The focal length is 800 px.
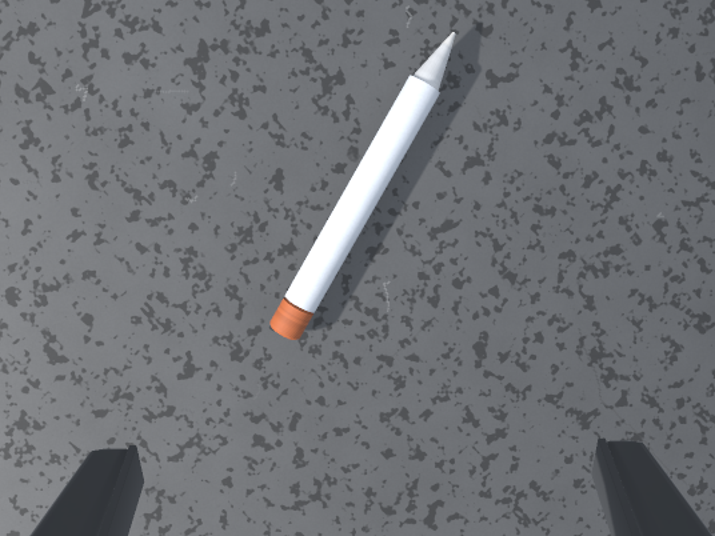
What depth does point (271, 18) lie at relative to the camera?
276 mm

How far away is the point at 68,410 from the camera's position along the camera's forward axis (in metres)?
0.296

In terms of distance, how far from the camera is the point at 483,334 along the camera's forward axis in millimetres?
294

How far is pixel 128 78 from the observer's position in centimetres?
27.8

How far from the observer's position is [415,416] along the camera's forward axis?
29.8 cm

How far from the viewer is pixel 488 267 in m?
0.290

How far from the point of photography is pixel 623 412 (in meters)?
0.299

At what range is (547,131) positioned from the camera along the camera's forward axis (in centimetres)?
28.3

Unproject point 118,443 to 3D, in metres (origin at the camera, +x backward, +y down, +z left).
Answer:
(-0.298, 0.065, 0.088)

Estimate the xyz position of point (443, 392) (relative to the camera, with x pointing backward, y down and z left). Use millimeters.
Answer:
(-297, 46, -32)
